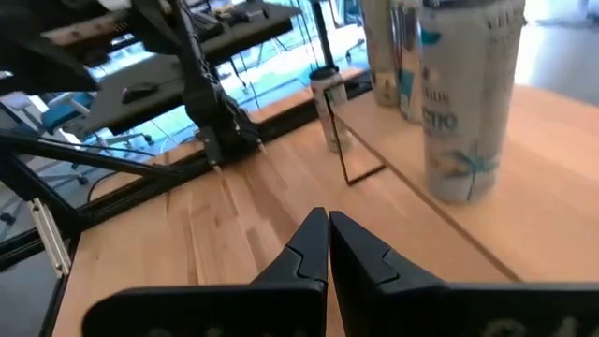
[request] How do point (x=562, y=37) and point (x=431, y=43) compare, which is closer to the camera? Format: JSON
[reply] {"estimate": "point (x=431, y=43)"}
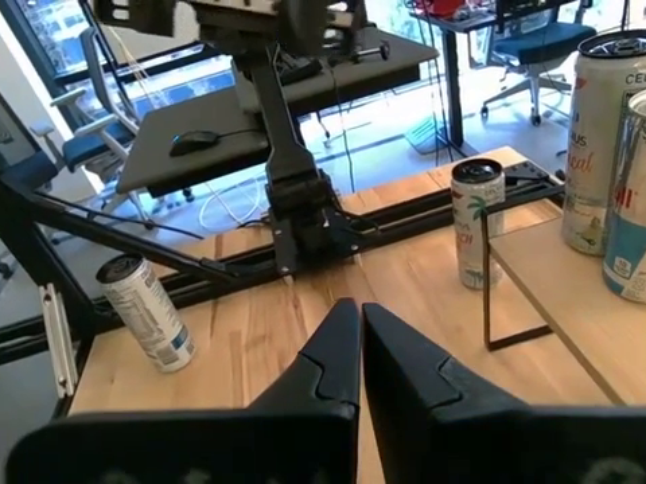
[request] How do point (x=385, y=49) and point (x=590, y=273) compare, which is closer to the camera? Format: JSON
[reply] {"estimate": "point (x=590, y=273)"}
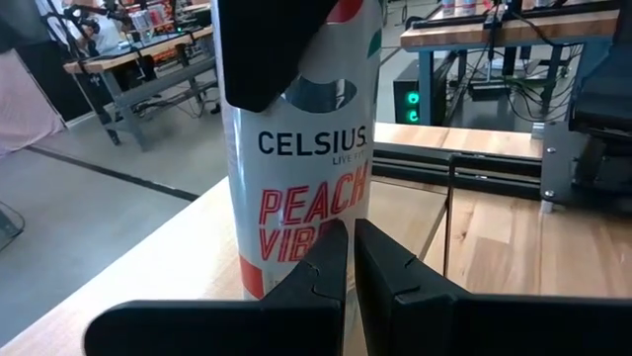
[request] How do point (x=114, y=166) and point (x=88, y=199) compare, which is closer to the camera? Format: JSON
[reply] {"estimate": "point (x=88, y=199)"}
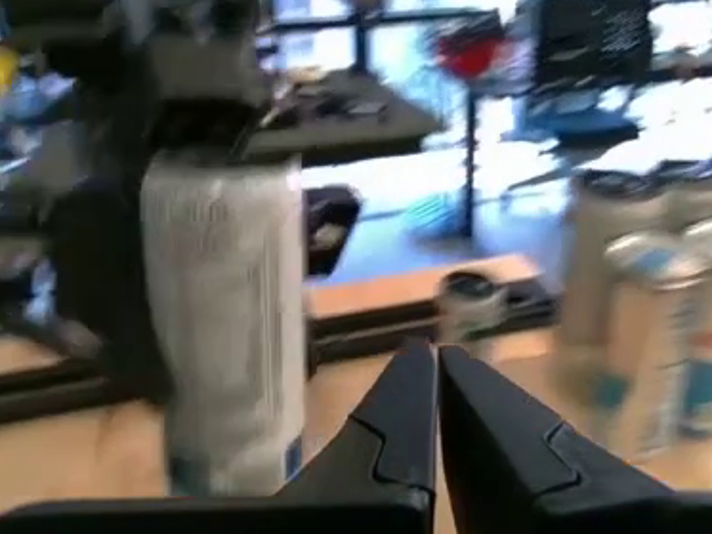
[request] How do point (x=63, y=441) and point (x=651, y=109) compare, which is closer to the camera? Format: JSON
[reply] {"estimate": "point (x=63, y=441)"}
